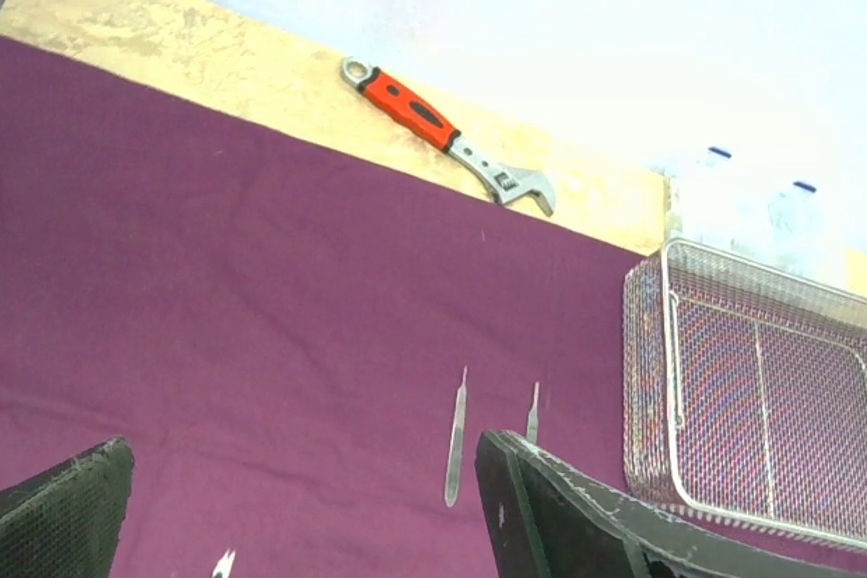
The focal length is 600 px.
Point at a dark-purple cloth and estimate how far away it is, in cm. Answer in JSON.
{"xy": [133, 269], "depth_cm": 47.5}
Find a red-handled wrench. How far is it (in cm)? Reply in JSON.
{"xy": [508, 181], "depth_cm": 59.4}
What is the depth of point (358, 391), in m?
0.495
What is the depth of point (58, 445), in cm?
42.1
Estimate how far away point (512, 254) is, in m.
0.578
